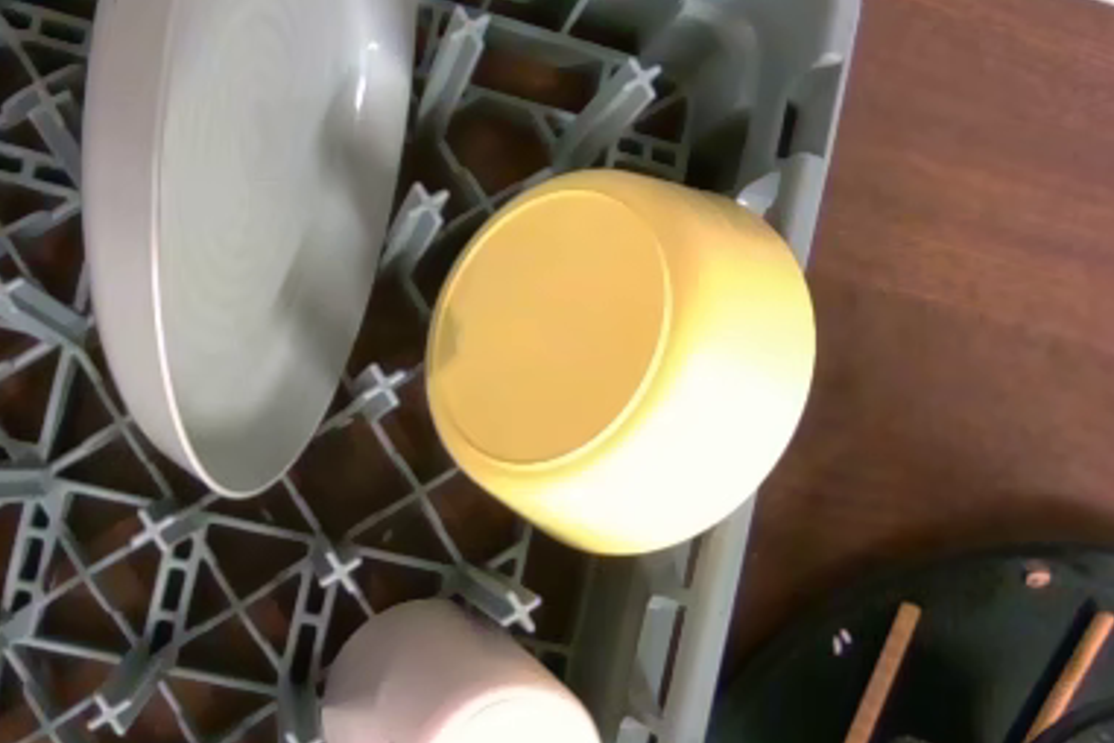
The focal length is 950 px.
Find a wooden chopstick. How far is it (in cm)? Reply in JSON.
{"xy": [890, 662], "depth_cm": 38.4}
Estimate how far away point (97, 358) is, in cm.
33.9
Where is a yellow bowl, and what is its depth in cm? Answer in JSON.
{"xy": [624, 326], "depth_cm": 25.1}
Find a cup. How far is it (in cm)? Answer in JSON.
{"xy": [460, 735], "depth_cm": 25.5}
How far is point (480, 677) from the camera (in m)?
0.265
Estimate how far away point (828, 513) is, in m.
0.386
